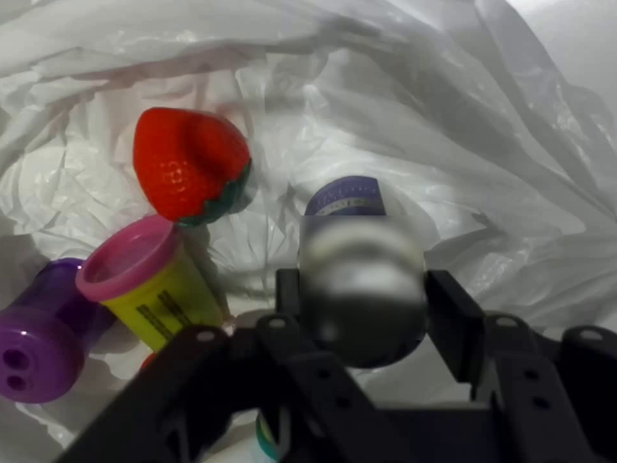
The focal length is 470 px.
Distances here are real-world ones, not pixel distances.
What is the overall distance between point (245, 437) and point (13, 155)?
0.588 ft

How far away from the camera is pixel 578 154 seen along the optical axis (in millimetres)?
148

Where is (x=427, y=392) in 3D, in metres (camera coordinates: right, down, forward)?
(0.059, 0.081, 0.242)

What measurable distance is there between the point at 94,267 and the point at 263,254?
78mm

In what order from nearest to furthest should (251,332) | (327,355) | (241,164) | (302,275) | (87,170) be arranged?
(327,355), (251,332), (302,275), (241,164), (87,170)

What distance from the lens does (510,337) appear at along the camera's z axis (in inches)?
4.77

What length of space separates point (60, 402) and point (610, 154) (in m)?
0.248

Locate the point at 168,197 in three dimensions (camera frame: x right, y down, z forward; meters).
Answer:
(-0.054, -0.013, 0.179)

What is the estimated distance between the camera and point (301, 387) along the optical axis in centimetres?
9.2

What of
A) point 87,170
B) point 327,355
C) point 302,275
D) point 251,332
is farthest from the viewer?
point 87,170

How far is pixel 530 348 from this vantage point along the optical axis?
0.381 ft

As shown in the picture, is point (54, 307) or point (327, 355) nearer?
point (327, 355)

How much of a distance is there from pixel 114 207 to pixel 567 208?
0.624 feet

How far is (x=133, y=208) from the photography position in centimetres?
22.0

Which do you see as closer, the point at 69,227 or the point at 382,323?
the point at 382,323

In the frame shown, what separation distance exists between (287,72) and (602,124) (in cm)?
13.4

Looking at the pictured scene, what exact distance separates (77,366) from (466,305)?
0.543 feet

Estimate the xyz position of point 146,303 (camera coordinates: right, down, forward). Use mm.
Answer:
(-68, 30, 193)

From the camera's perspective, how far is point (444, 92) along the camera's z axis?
0.166m

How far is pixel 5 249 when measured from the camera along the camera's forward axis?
0.226 m

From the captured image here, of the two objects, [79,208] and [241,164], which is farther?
[79,208]

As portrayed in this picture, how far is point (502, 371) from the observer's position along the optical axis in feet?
0.327

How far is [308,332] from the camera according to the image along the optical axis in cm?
14.6
